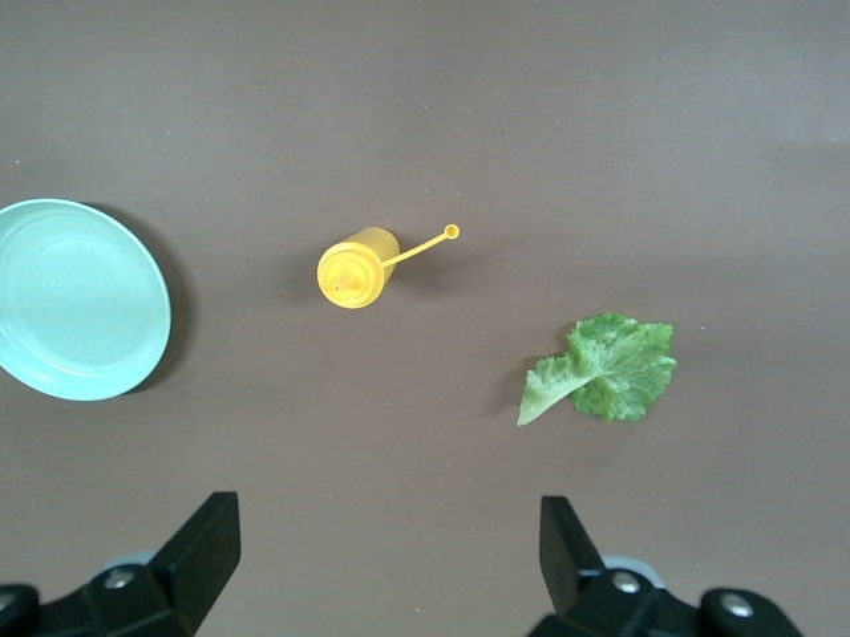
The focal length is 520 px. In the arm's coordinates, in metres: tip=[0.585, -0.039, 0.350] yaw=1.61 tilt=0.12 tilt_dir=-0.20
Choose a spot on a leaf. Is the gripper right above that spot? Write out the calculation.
Leaf: pixel (604, 368)
Going straight down, the gripper lands at: (423, 300)
Offset right in the picture ~ 0.176 m
Offset up in the picture ~ -0.065 m
Picture right, in the arm's axes = (cos(yaw), sin(yaw)) = (cos(1.61), sin(1.61)) = (-0.039, 0.999)
Picture up, in the arm's axes = (-sin(yaw), cos(yaw)) = (-0.999, -0.039)
Move = offset right * picture right + offset up * picture up = 0.176 * (-0.039, 0.999) + (-0.065) * (-0.999, -0.039) = (0.058, 0.178) m
New position = tip + move = (0.585, -0.039) + (0.058, 0.178) = (0.643, 0.139) m
Distance to move = sqrt(0.058**2 + 0.178**2) = 0.187 m
Lined up (within 0.02 m)? 0.187 >= 0.02, so no
